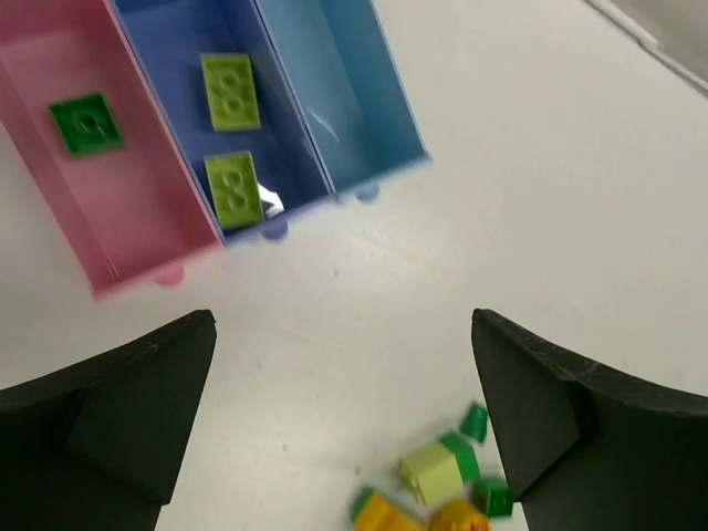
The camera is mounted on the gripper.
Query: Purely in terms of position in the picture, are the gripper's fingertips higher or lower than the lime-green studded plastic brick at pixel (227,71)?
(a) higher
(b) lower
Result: b
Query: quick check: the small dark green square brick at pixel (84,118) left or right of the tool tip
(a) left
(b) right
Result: a
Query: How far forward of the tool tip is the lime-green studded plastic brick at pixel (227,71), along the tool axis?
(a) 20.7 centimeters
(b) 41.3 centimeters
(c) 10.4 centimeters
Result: a
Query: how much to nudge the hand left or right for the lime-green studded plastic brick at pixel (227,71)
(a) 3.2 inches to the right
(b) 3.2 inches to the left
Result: b
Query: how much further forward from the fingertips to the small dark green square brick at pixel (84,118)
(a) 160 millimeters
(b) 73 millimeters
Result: a
